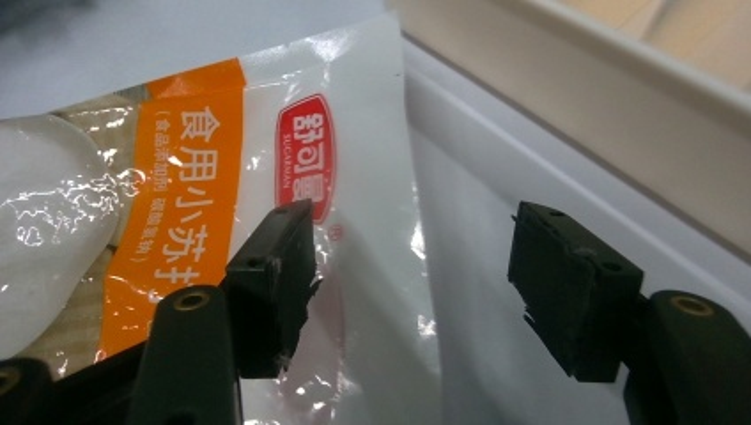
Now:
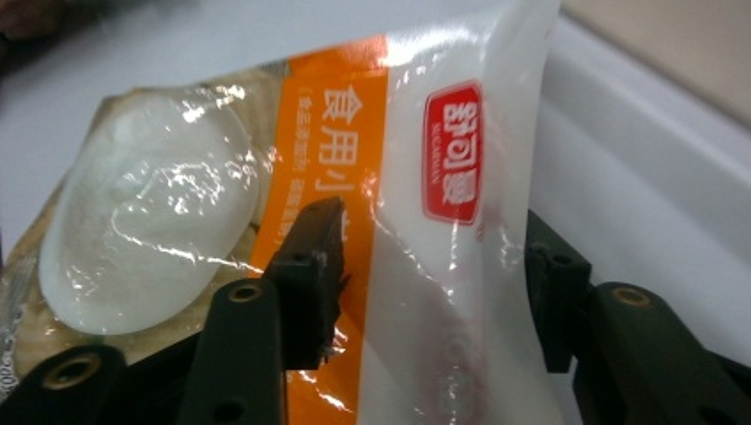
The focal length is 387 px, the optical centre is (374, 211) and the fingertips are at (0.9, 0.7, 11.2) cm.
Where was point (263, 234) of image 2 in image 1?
[120, 254]
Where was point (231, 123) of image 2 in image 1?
[87, 148]
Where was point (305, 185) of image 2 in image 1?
[166, 203]
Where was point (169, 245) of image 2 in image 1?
[16, 277]
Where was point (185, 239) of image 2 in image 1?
[35, 270]
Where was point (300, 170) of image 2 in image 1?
[161, 190]
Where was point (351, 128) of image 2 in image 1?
[210, 146]
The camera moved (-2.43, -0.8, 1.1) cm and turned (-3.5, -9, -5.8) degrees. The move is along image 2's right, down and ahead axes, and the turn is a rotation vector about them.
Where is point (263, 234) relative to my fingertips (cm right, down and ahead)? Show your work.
Same point in image 1: (120, 254)
Lens distortion: small
Without the rotation = (120, 254) rotated by (3.5, 9, 5.8) degrees = (198, 207)
Shift in x = 198 - 263 = -65 px
Pixels from centre = 198 - 374 = -176 px
Depth = (focal length * move right - pixels from centre * move ahead) / shift = (387 * (-2.43) - (-176) * 1.1) / (-65) = (-940.41 - (-193.6)) / (-65) = -746.81 / (-65) = 11.5 cm
Right of the camera = (x - centre x) * depth / focal length = (263 - 374) * 11.5 / 387 = -3.3 cm
Down from the camera = (y - centre y) * depth / focal length = (234 - 211) * 11.5 / 387 = 0.7 cm
Offset = (right, down, depth) - fingertips = (-3.3, 0.7, 11.5) - (0.9, 0.7, 11.2) = (-4.2, 0.0, 0.3) cm
Would the fingertips close on that exact spot? maybe
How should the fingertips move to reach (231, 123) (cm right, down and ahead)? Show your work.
Same point in image 1: (87, 148)
Lens distortion: small
Without the rotation = (87, 148) rotated by (3.5, 9, 5.8) degrees = (177, 107)
Shift in x = 177 - 231 = -54 px
Pixels from centre = 177 - 374 = -197 px
Depth = (focal length * move right - pixels from centre * move ahead) / shift = (387 * (-2.43) - (-197) * 1.1) / (-54) = (-940.41 - (-216.7)) / (-54) = -723.71 / (-54) = 13.4 cm
Right of the camera = (x - centre x) * depth / focal length = (231 - 374) * 13.4 / 387 = -5.0 cm
Down from the camera = (y - centre y) * depth / focal length = (123 - 211) * 13.4 / 387 = -3.0 cm
Offset = (right, down, depth) - fingertips = (-5.0, -3.0, 13.4) - (0.9, 0.7, 11.2) = (-5.9, -3.7, 2.2) cm
Would the fingertips close on that exact spot? no
